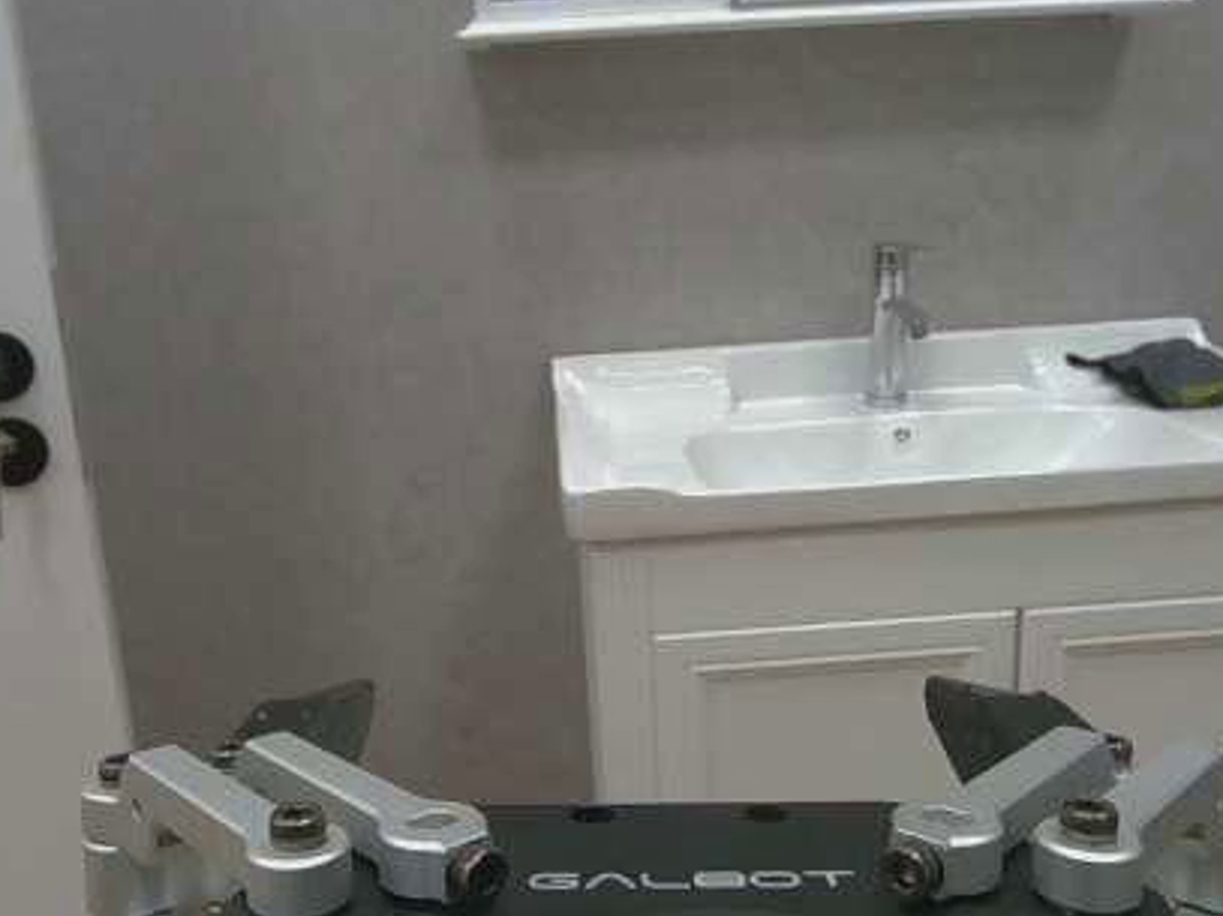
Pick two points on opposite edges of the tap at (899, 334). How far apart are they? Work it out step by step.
Actual size ≈ 18.8 cm
Edges: (895, 405), (905, 246)
Size in pixels = √((905 - 895)² + (405 - 246)²) = 159 px
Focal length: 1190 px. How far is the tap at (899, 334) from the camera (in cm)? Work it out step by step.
Depth = focal length · actual size / size in pixels = 1190 · 18.8 / 159 = 140.7 cm
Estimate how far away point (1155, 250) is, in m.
1.466
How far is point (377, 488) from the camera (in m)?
1.473
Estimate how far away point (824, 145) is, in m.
1.408
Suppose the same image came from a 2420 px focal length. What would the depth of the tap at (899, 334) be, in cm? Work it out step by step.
Depth = focal length · actual size / size in pixels = 2420 · 18.8 / 159 = 286.1 cm
